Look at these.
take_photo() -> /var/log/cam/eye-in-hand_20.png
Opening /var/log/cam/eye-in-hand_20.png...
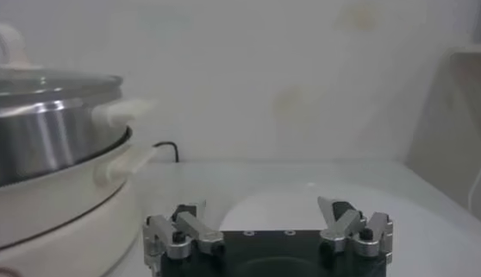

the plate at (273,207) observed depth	450 mm
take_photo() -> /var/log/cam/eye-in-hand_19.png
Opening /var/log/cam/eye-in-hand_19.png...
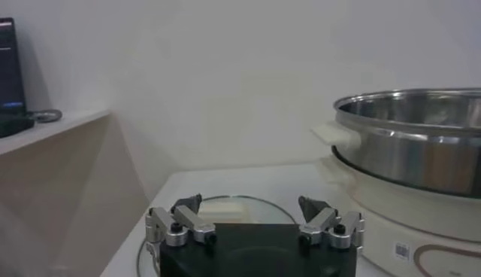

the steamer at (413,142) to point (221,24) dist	527 mm
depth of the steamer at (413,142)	264 mm
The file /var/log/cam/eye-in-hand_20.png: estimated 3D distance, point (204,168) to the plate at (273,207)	229 mm
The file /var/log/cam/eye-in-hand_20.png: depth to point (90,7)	587 mm
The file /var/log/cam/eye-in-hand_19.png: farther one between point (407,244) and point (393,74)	point (393,74)
